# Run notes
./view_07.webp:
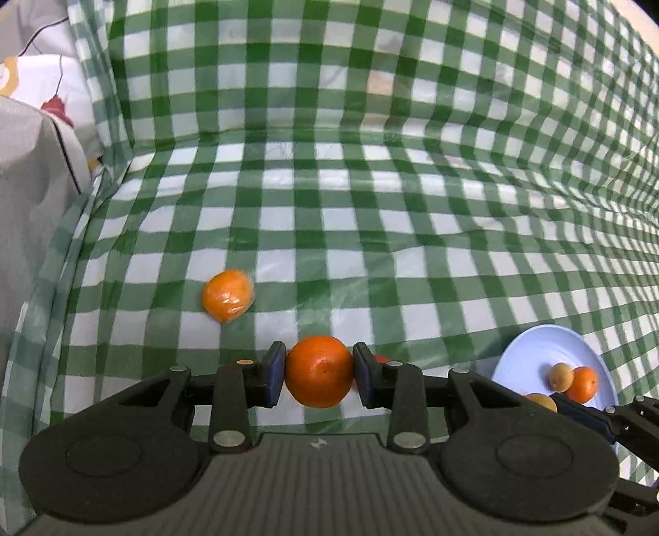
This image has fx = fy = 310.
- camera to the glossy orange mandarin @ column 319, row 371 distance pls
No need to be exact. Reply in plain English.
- Close to 13 centimeters.
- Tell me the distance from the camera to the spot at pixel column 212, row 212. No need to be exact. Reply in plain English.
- The depth is 28 centimeters.
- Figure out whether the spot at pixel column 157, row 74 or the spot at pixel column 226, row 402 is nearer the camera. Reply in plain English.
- I'd say the spot at pixel column 226, row 402.
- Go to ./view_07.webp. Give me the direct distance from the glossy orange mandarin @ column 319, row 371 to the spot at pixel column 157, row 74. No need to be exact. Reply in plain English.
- Approximately 36 centimeters.
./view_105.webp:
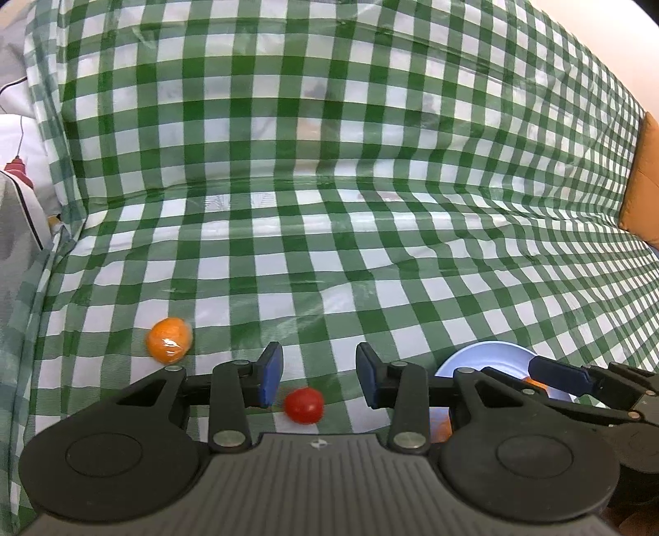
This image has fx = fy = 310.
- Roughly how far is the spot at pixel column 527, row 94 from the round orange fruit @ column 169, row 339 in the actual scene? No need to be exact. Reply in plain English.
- roughly 63 centimeters
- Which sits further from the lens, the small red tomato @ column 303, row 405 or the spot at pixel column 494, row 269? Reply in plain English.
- My answer is the spot at pixel column 494, row 269.
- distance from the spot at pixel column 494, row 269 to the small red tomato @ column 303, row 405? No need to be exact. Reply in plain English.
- Estimated: 30 centimeters.
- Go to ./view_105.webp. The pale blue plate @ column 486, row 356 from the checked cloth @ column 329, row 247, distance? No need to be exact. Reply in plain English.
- Close to 21 centimeters.
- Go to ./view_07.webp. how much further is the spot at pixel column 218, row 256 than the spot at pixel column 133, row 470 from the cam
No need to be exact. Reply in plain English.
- It's 21 centimeters farther away.
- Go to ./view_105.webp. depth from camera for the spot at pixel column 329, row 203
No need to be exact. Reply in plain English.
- Close to 39 centimeters.
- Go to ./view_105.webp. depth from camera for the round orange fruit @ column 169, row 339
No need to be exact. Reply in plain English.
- 21 centimeters.
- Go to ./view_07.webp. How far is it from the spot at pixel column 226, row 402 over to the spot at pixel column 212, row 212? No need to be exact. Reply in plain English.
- roughly 24 centimeters
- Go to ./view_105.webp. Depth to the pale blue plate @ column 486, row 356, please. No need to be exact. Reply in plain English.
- It's 26 centimeters away.
